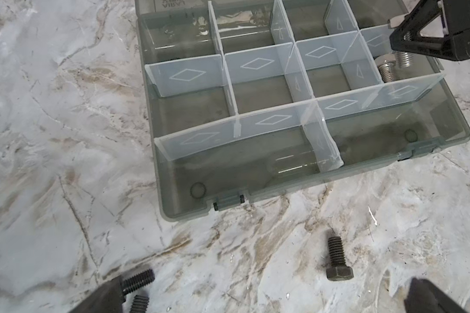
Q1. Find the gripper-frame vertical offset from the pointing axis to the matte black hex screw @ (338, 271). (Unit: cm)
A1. Move the gripper 12.7 cm down.

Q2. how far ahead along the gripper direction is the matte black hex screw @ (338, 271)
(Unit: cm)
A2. Around 11.1 cm to go.

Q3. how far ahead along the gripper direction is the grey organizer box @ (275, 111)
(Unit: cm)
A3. Around 18.3 cm to go.

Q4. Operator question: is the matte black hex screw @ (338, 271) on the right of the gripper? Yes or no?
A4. yes

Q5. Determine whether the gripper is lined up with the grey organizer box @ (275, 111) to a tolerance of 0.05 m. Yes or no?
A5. yes

